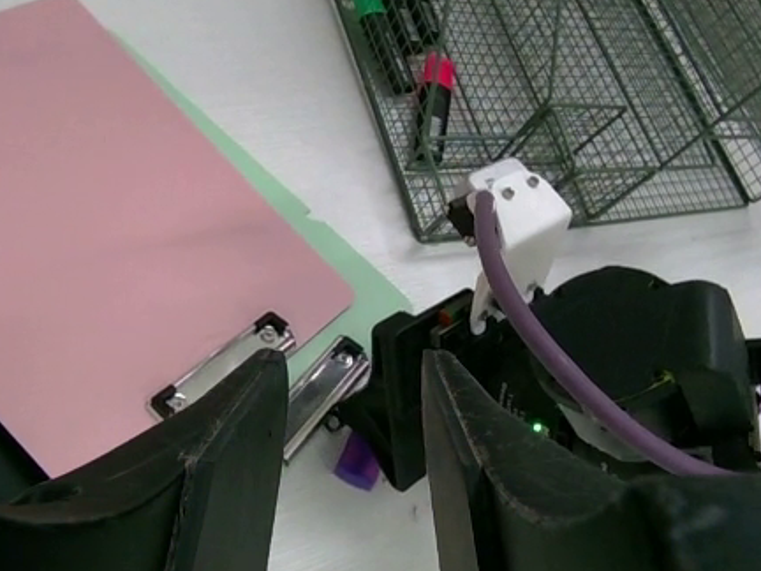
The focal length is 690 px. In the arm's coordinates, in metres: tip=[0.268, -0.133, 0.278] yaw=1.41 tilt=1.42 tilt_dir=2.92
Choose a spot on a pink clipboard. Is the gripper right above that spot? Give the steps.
Pink clipboard: at (67, 240)
Going straight down, the gripper lands at: (188, 548)
Error right in the picture ≈ -0.095 m
Error up in the picture ≈ 0.168 m
Picture right, in the arm's axes = (cos(yaw), sin(yaw)) = (cos(1.41), sin(1.41)) = (0.160, 0.987)
Picture up, in the arm's axes = (-sin(yaw), cos(yaw)) = (-0.987, 0.160)
Move = error right * picture right + error up * picture up = -0.095 * (0.160, 0.987) + 0.168 * (-0.987, 0.160) = (-0.181, -0.067) m
New position = tip + move = (0.268, -0.133) + (-0.181, -0.067) = (0.087, -0.200) m
Distance to move = sqrt((-0.181)^2 + (-0.067)^2) = 0.193 m
Lined up (within 0.02 m)? 0.193 >= 0.02, so no
